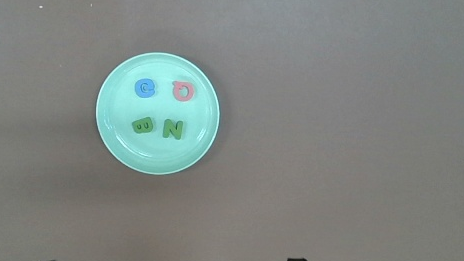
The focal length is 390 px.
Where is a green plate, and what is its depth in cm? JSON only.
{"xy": [157, 104], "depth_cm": 63.8}
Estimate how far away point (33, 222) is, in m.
0.683
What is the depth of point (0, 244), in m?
0.692
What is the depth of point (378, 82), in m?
0.631
